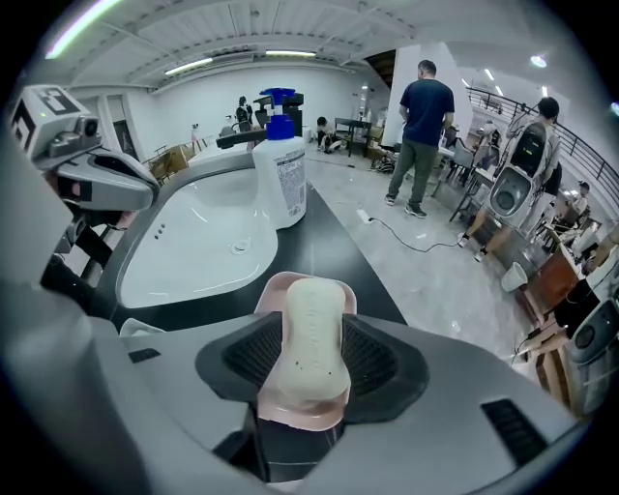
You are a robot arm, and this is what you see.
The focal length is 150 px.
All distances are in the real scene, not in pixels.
The Euclidean distance from point (x=422, y=138) to point (x=229, y=241) measures 1775 millimetres.
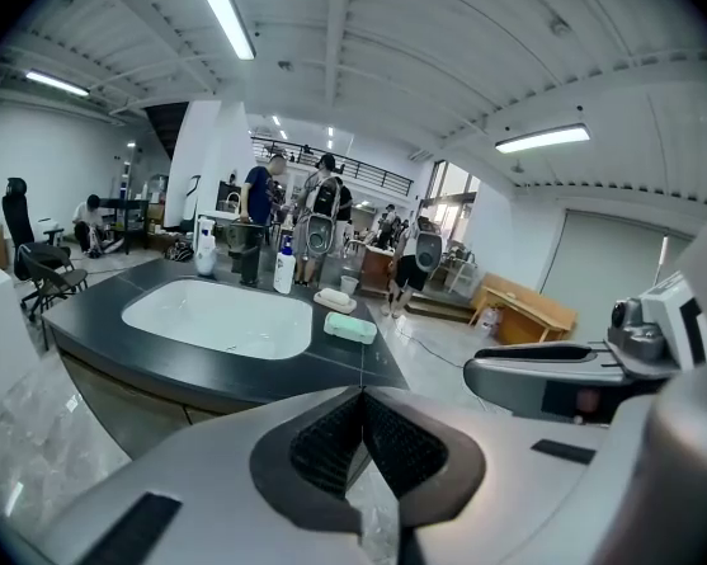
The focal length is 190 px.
The Euclidean distance from the mint-green soap dish at (x=349, y=326) to point (x=387, y=125) measures 3370 millimetres.
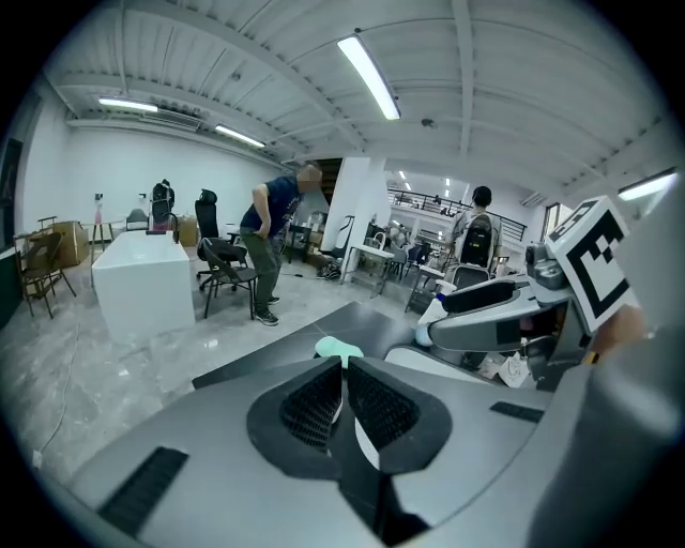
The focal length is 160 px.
The Euclidean distance from the green soap at (x=339, y=346) to point (x=283, y=331) measures 1308 millimetres.
